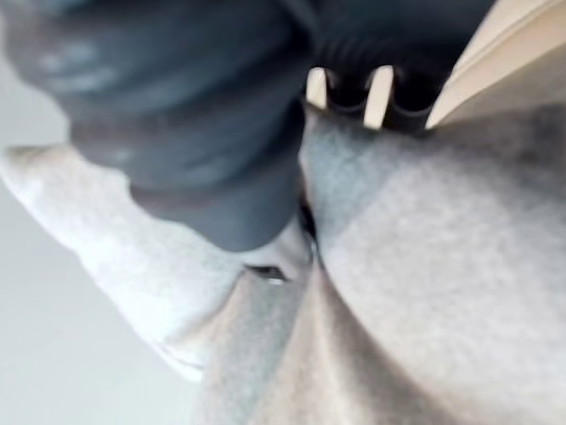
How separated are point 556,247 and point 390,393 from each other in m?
0.06

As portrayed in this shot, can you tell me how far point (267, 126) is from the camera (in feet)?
0.21

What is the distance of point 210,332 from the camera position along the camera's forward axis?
0.12m

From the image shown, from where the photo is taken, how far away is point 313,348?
9.0 centimetres

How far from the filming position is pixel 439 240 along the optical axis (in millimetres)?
89

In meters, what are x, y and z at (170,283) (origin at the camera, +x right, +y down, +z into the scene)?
(-0.043, 0.027, 0.119)

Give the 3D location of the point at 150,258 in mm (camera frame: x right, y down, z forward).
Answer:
(-49, 17, 117)

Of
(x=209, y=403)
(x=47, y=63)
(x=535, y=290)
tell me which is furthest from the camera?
(x=209, y=403)

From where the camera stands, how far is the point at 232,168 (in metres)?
0.07

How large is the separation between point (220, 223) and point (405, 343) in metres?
0.06

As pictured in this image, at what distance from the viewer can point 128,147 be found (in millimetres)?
57

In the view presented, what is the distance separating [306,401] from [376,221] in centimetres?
5.5

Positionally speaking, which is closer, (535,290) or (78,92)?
(78,92)

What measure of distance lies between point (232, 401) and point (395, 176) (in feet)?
0.28

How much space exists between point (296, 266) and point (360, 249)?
0.072ft

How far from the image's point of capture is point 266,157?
0.07 meters

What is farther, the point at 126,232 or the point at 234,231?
the point at 126,232

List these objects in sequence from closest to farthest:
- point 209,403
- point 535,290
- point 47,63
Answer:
point 47,63
point 535,290
point 209,403

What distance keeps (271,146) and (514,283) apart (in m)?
0.07

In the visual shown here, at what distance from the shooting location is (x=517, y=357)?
0.07 meters

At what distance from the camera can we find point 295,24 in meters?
0.06

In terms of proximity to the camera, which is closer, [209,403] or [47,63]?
[47,63]

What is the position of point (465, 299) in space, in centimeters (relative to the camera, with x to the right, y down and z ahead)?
(4.9, 2.4, 8.2)
